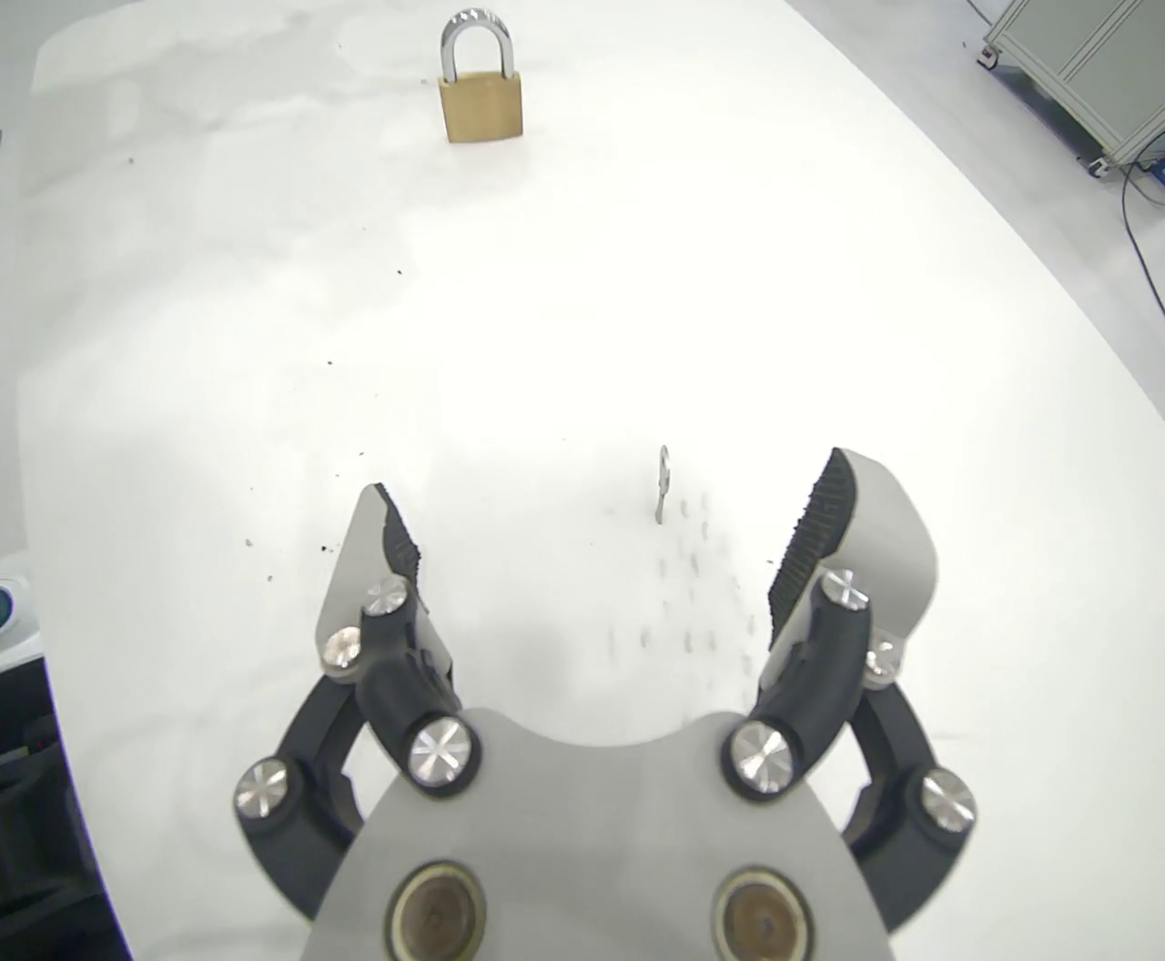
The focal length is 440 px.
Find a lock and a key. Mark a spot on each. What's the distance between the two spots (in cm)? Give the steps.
Lock: pixel (483, 103), depth ≈ 23.7 cm
Key: pixel (662, 482), depth ≈ 18.4 cm
Offset across the image ≈ 22.9 cm
Depth offset = 23.7 − 18.4 = 5.3 cm
Total distance = √(offset across the image² + depth offset²) = √(22.9² + 5.3²) = 23.5 cm
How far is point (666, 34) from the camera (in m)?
0.326
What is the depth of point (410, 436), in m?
0.185
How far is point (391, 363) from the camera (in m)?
0.197
